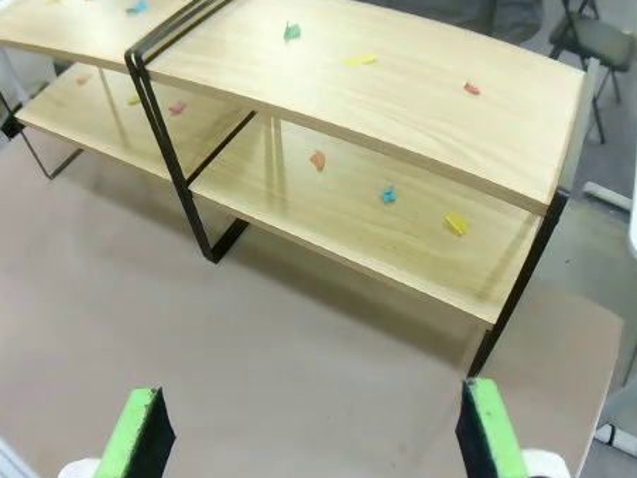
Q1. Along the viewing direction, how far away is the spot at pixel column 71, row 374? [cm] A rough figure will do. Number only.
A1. 64

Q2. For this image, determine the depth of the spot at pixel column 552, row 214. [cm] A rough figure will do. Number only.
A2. 35

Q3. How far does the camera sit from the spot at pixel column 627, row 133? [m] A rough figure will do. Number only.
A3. 2.03

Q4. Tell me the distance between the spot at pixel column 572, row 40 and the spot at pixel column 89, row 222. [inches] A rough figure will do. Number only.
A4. 77

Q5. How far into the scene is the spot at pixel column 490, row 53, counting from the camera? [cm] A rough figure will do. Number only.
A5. 46

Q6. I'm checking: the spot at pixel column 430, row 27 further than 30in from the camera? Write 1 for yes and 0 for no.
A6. 0

